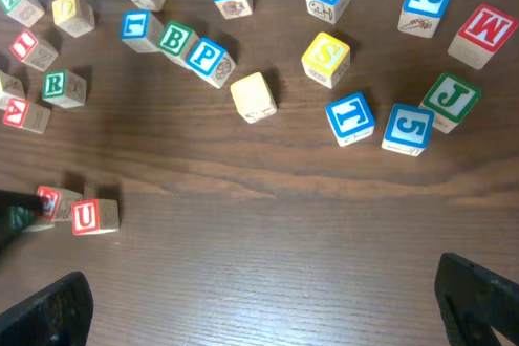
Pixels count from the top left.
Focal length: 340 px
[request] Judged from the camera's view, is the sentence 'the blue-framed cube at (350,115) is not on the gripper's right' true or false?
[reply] false
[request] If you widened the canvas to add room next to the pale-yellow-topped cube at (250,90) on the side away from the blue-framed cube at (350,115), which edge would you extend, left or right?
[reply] left
